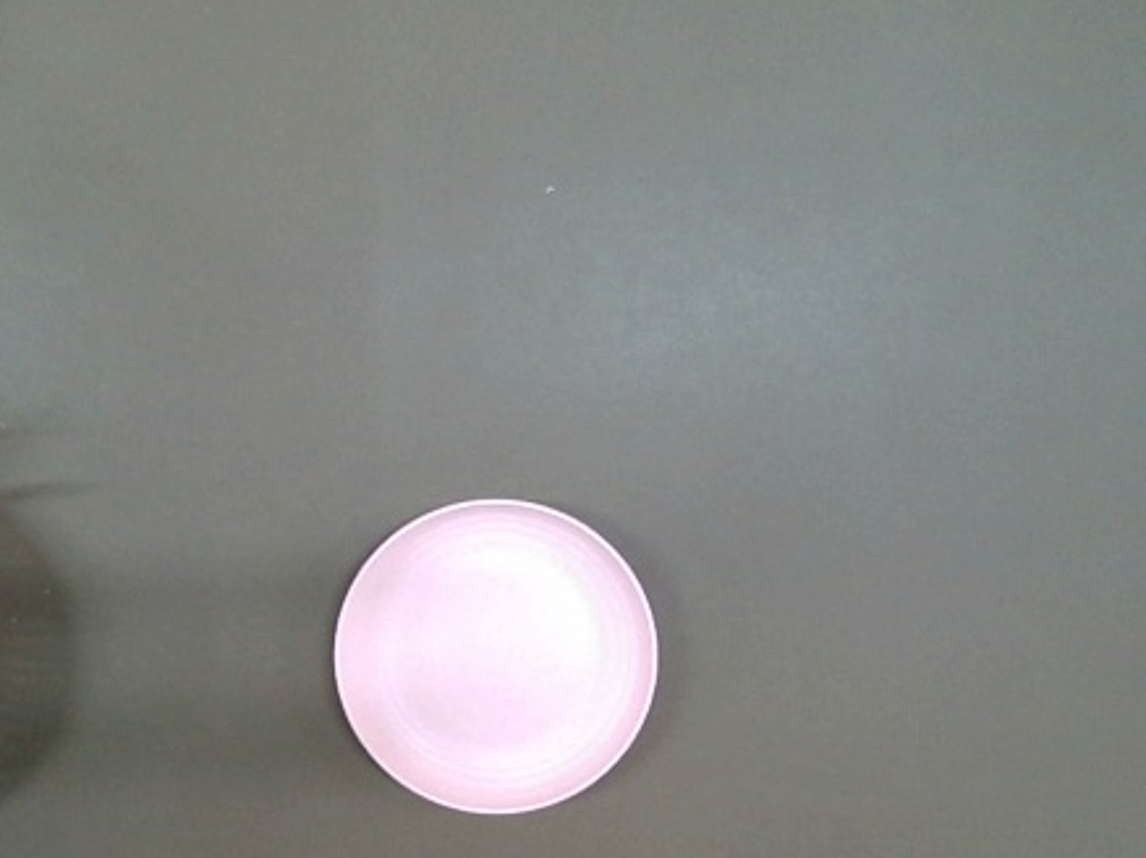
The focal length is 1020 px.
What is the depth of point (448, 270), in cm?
60.6
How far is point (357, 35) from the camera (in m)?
0.586
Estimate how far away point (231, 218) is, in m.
0.601
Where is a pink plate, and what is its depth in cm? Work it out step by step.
Position in the image: (493, 642)
Opposite edges: (336, 656), (655, 656)
Size in pixels = 655 − 336 = 319 px
True size ≈ 19.6 cm
Depth = focal length × true size / size in pixels = 1020 × 19.6 / 319 = 62.7 cm
